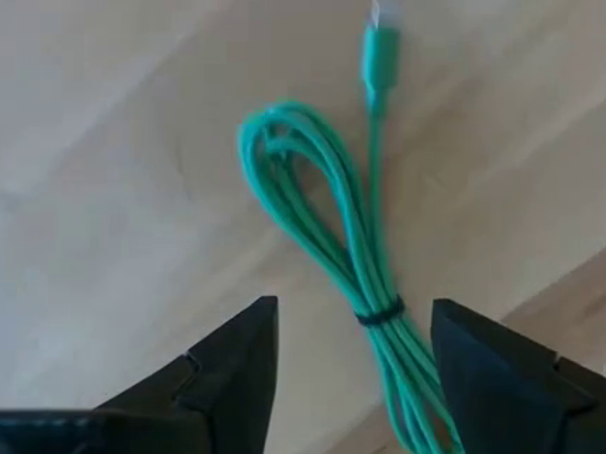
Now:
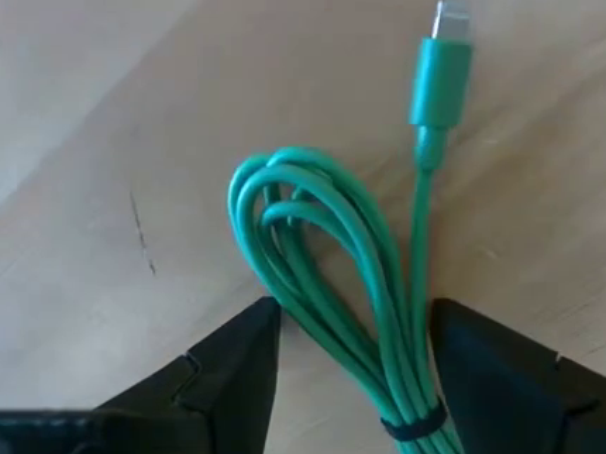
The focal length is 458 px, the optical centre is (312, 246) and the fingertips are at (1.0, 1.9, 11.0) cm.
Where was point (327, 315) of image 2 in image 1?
[315, 232]
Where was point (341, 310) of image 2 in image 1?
[325, 230]
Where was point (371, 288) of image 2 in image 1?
[344, 210]
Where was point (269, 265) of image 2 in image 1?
[272, 187]
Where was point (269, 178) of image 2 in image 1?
[269, 121]
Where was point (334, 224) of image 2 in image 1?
[317, 157]
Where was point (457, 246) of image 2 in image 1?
[407, 175]
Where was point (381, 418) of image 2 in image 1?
[355, 312]
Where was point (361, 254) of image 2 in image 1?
[337, 183]
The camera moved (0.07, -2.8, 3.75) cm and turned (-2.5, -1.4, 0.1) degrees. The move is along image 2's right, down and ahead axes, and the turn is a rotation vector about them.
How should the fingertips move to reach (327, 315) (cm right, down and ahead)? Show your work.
In image 1: (315, 232)
Lens distortion: small
With the camera's turn undone = (315, 232) rotated by (2.5, 1.4, -0.1) degrees = (326, 212)
Parallax in y = 212 - 315 = -103 px
Pixels from centre = 212 - 246 = -34 px
Depth = (focal length * move down - pixels from centre * move ahead) / parallax = (458 * (-2.8) - (-34) * 3.75) / (-103) = (-1282.4 - (-127.5)) / (-103) = -1154.9 / (-103) = 11.2 cm
Right of the camera = (x - centre x) * depth / focal length = (327 - 312) * 11.2 / 458 = 0.4 cm
Down from the camera = (y - centre y) * depth / focal length = (315 - 246) * 11.2 / 458 = 1.7 cm
From the fingertips = (right, down, depth) - fingertips = (0.4, 1.7, 11.2) - (1.0, 1.9, 11.0) = (-0.6, -0.2, 0.2) cm
Would the fingertips close on that exact spot? yes
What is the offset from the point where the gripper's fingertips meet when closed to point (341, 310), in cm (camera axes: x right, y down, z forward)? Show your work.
In image 1: (325, 230)
Lens distortion: small
With the camera's turn undone = (325, 230) rotated by (2.5, 1.4, -0.1) degrees = (336, 210)
Parallax in y = 210 - 310 = -100 px
Pixels from centre = 210 - 246 = -36 px
Depth = (focal length * move down - pixels from centre * move ahead) / parallax = (458 * (-2.8) - (-36) * 3.75) / (-100) = (-1282.4 - (-135)) / (-100) = -1147.4 / (-100) = 11.5 cm
Right of the camera = (x - centre x) * depth / focal length = (341 - 312) * 11.5 / 458 = 0.7 cm
Down from the camera = (y - centre y) * depth / focal length = (310 - 246) * 11.5 / 458 = 1.6 cm
From the fingertips = (right, down, depth) - fingertips = (0.7, 1.6, 11.5) - (1.0, 1.9, 11.0) = (-0.3, -0.3, 0.5) cm
Would the fingertips close on that exact spot? maybe
